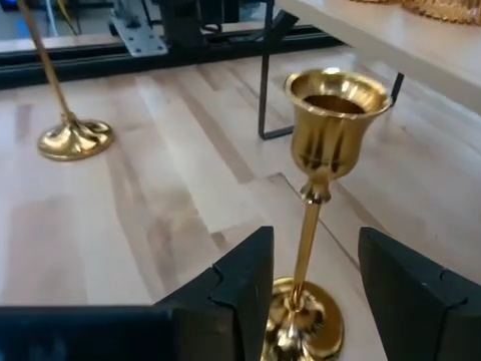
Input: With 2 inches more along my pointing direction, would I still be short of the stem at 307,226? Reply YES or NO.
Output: NO
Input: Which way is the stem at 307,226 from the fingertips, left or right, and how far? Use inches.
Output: 0.1 inches left
